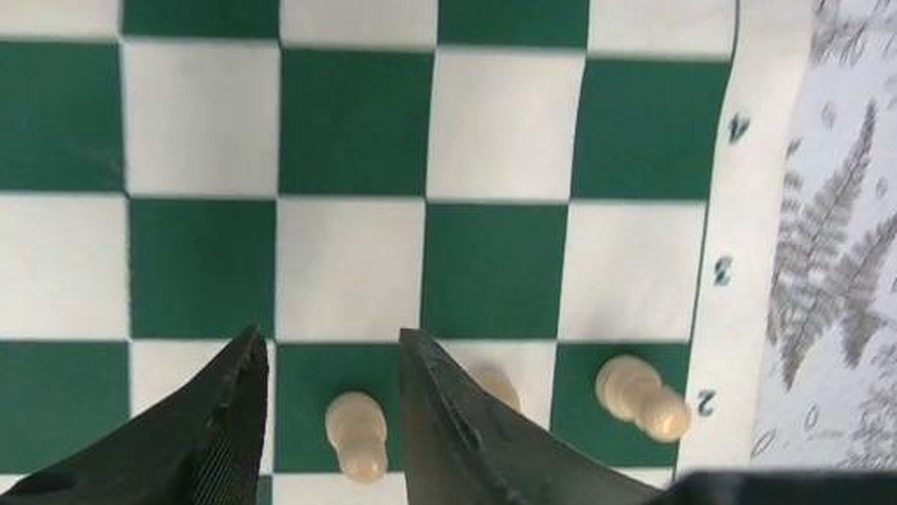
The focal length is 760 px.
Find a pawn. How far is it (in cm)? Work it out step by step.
Position in the image: (354, 415)
Opposite edges: (329, 437), (387, 437)
Size in the image = 387 − 329 = 58 px
Actual size ≈ 1.5 cm
Distance = focal length × actual size / size in the image = 760 × 1.5 / 58 = 19.7 cm
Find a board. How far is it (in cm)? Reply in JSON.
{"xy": [378, 95], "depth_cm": 18.4}
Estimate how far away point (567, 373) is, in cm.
20.1
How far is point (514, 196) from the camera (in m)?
0.191
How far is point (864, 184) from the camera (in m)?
0.198
